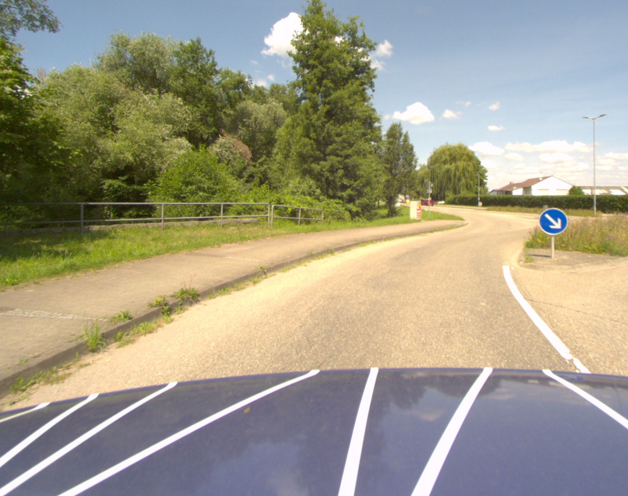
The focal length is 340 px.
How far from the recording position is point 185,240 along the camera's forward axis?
11527 millimetres

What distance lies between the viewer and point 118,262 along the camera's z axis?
8.08 metres

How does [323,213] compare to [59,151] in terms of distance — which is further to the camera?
[323,213]

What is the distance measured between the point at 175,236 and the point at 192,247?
8.32ft

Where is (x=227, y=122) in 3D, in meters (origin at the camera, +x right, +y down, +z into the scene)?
(-10.00, -15.01, 40.99)

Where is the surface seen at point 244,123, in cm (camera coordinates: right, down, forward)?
(-749, -1401, 3816)

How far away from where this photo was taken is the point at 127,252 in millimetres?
9906

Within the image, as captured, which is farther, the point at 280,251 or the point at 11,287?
the point at 280,251

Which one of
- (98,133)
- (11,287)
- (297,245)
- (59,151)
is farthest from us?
(98,133)

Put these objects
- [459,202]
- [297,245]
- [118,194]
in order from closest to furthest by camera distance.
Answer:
[297,245]
[118,194]
[459,202]

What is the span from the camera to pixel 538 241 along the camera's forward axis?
30.2 feet

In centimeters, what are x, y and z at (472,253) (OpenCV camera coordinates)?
(488, 22, 968)

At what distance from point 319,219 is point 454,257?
10.9m

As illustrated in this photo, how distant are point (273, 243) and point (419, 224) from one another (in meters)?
12.8

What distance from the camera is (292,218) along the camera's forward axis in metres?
17.8

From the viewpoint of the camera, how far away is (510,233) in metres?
15.8

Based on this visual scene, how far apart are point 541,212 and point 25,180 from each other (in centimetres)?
4145

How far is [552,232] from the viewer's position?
686 centimetres

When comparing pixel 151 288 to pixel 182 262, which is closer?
pixel 151 288

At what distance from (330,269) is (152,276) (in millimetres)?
3612

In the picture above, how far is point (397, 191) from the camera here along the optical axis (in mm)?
33798

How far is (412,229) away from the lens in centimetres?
1788

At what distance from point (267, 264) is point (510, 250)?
25.3ft
